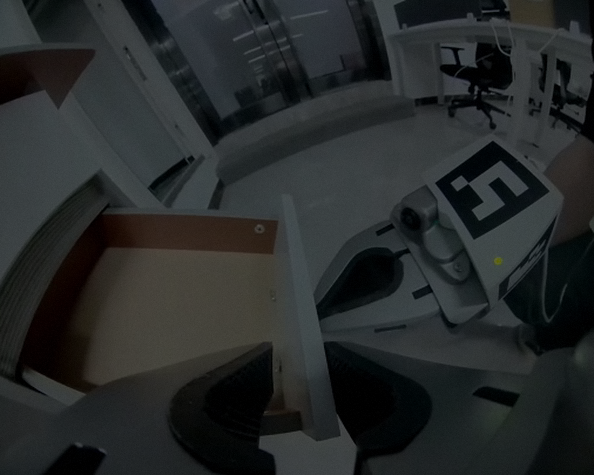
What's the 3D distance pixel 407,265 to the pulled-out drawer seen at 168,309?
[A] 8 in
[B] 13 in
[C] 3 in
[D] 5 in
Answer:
[A]
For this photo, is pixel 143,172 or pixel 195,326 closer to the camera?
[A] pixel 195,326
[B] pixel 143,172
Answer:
[A]
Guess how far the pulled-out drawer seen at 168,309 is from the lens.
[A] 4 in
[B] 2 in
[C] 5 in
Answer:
[C]
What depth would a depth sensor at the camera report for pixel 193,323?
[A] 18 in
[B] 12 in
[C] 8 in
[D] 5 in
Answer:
[D]
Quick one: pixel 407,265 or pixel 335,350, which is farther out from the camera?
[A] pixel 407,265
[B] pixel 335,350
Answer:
[A]
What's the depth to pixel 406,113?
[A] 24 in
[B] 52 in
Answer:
[B]
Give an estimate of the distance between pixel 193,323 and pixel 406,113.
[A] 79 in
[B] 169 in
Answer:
[A]
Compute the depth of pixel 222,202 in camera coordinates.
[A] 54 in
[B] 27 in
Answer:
[A]
